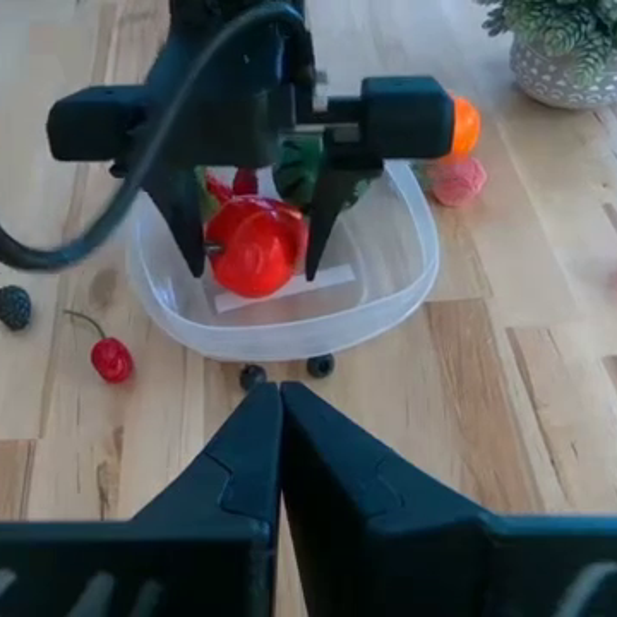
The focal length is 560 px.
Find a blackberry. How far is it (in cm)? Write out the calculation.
Position in the image: (9, 300)
Endpoints: (5, 286), (19, 330)
Size in the image = sqrt((19 - 5)^2 + (330 - 286)^2) = 46 px
Physical size: about 2.8 cm
Depth = focal length * physical size / size in the image = 560 * 2.8 / 46 = 34.1 cm
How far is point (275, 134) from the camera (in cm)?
21.3
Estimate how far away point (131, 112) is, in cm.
24.4
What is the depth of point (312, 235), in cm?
29.7
